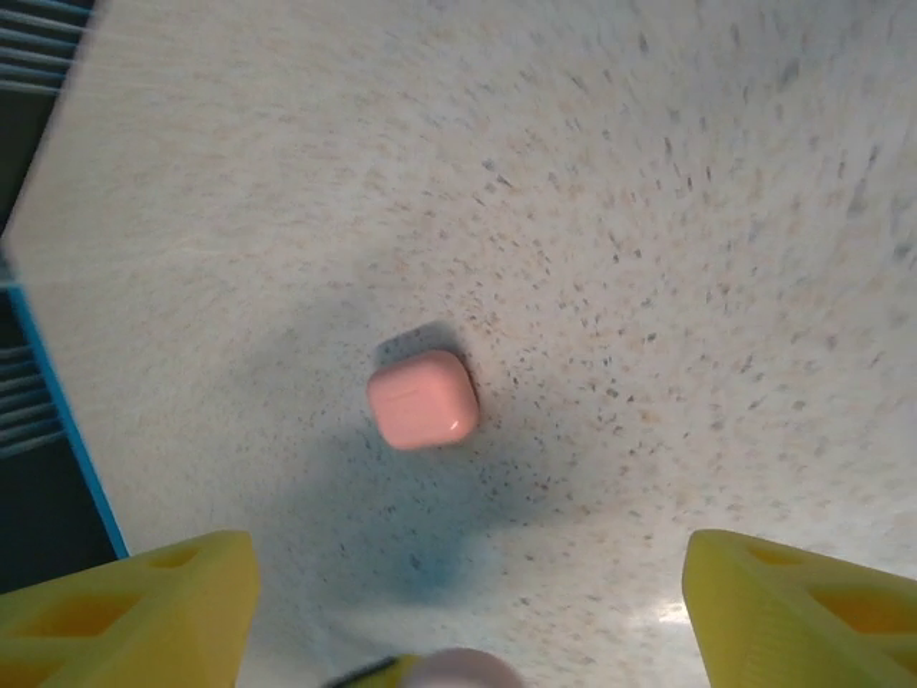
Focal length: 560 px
Input: How far sideways must you move the gripper to be aligned with the charging case at x=423, y=400? No need to be exact.
Output: 19 millimeters left.
Input: if the hand moves 70 millimeters straight ahead, does it still fall short of the charging case at x=423, y=400
(Y/N)
Output: Y.
